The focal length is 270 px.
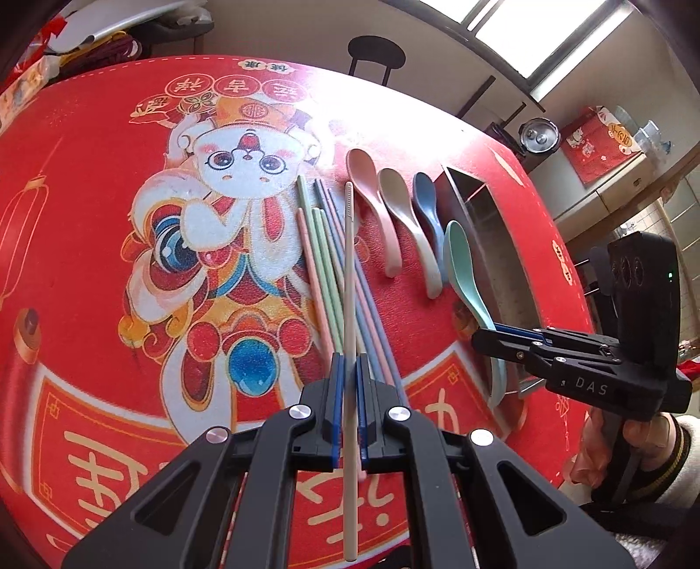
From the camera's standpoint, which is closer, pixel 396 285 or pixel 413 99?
pixel 396 285

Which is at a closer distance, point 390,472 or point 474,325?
point 390,472

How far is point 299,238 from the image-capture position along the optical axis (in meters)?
0.22

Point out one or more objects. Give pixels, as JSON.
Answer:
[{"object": "beige chopstick", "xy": [348, 281]}]

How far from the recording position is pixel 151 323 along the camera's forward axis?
0.15 m

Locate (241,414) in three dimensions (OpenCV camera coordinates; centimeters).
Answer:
(-6.9, 8.0, 15.3)

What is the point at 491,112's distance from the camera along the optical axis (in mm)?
1200

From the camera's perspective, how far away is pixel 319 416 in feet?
0.27

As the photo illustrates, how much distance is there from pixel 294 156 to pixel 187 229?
140mm

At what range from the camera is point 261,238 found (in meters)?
0.21

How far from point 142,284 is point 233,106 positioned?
0.822ft

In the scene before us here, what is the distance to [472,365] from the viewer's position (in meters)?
0.24

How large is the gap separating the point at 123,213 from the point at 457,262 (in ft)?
0.89

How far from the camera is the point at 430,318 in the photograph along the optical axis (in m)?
0.24

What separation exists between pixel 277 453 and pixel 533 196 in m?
0.75

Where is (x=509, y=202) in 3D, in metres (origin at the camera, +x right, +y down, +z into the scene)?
(0.322, -0.177, 0.447)

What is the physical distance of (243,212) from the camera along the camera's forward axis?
0.689 feet

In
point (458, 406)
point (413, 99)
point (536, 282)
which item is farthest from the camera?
point (413, 99)
